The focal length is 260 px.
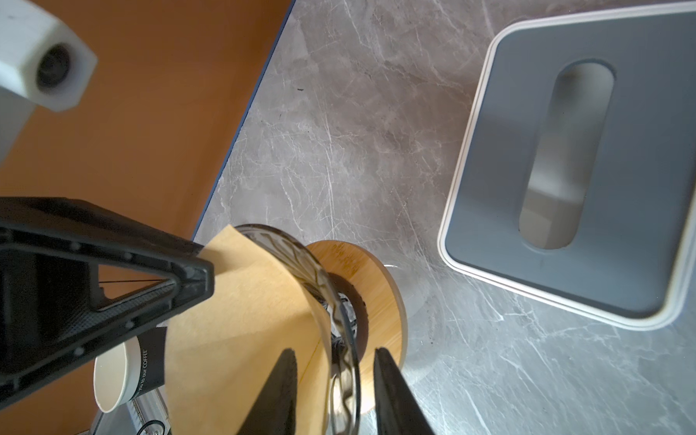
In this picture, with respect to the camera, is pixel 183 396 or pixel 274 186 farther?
pixel 274 186

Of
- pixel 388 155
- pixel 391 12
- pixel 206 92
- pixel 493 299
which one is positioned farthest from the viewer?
pixel 206 92

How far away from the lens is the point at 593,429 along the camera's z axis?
19.3cm

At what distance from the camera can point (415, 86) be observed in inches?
11.53

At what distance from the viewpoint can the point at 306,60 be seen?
382mm

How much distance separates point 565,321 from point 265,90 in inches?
17.92

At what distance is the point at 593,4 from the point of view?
0.744ft

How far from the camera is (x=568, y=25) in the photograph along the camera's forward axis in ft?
0.594

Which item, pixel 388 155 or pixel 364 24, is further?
pixel 364 24

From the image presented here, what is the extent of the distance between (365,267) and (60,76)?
6.78 inches

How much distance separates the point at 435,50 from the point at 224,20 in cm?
34.1

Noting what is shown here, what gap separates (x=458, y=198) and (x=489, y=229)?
29mm

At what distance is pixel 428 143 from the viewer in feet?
0.909

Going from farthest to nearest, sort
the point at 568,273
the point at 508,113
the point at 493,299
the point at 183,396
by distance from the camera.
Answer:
the point at 493,299, the point at 508,113, the point at 568,273, the point at 183,396

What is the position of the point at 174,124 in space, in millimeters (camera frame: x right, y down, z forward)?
(-284, -143, 415)

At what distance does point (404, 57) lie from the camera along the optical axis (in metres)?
0.305

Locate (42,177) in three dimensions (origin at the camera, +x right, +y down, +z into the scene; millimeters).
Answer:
(-401, -49, 326)

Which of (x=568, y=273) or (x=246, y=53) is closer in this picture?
(x=568, y=273)

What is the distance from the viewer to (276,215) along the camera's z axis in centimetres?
36.7

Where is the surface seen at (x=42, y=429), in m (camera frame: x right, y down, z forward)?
(-0.555, 0.360, 0.460)

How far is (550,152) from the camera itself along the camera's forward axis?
0.177m

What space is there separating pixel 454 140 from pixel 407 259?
0.402 feet

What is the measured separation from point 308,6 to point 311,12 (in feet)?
0.048
